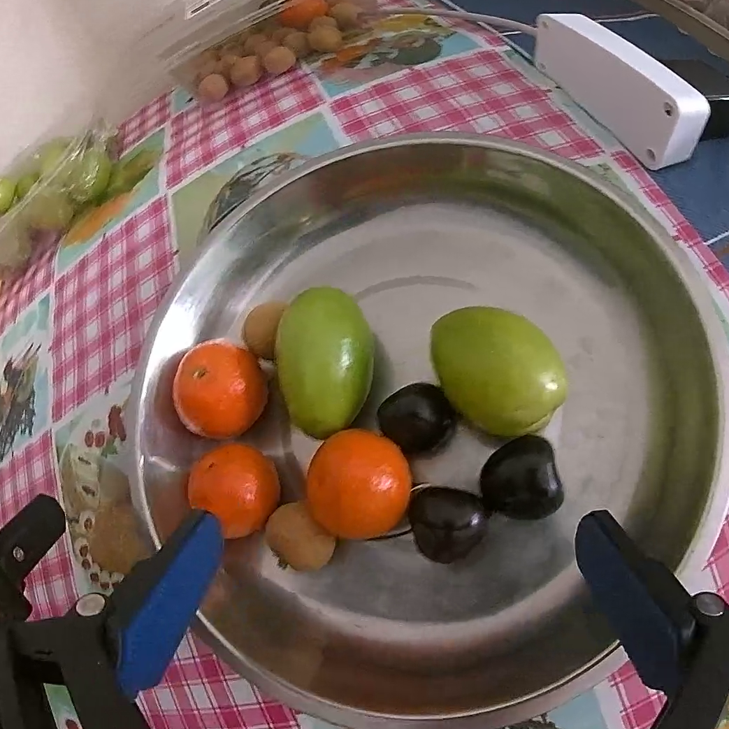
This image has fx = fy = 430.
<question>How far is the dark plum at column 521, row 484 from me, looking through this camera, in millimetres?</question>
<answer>130 millimetres</answer>
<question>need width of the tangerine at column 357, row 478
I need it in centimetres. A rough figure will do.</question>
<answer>3 centimetres</answer>
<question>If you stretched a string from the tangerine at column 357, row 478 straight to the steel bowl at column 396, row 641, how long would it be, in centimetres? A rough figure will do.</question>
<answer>7 centimetres</answer>
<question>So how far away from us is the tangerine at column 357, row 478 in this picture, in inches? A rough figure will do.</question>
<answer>5 inches</answer>
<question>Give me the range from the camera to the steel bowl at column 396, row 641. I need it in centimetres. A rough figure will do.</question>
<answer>14 centimetres</answer>
